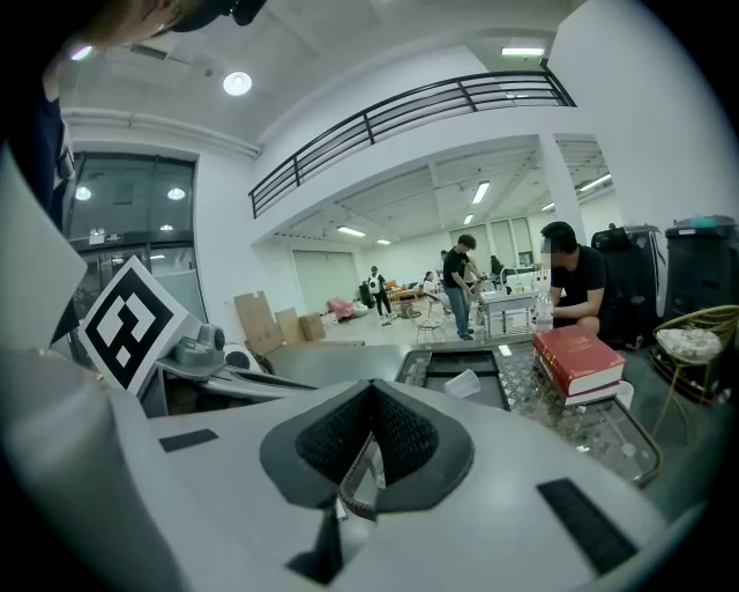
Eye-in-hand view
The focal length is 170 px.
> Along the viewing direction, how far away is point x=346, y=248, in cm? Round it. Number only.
631
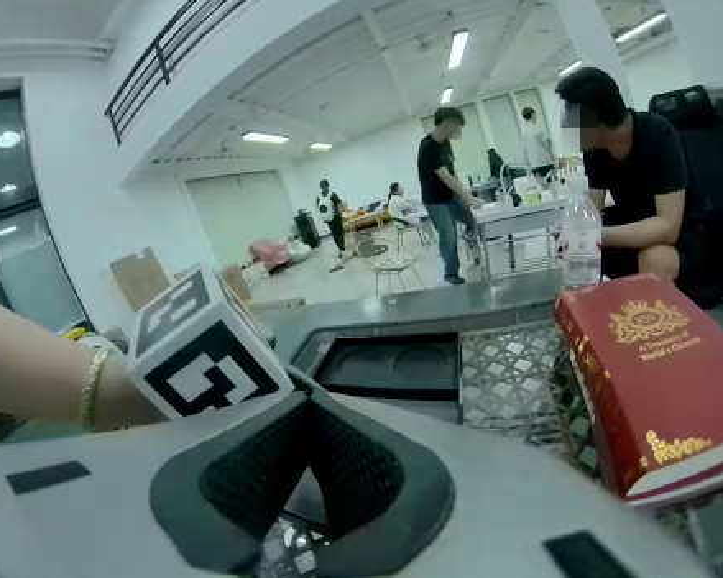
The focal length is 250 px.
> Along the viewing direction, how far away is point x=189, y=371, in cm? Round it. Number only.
10
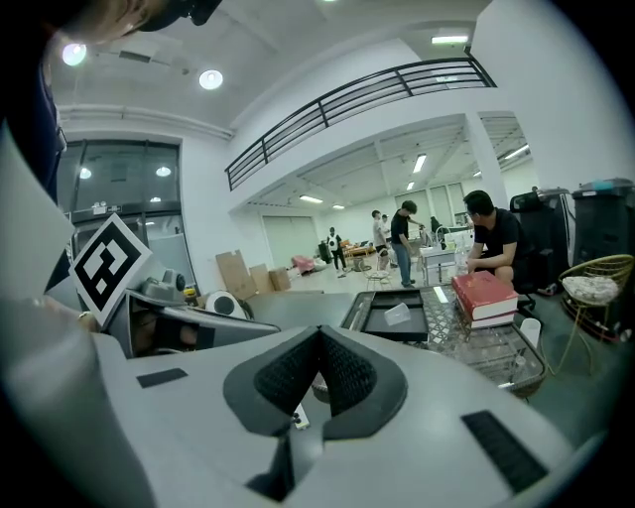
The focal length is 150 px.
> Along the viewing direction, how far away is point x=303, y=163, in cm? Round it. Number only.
238
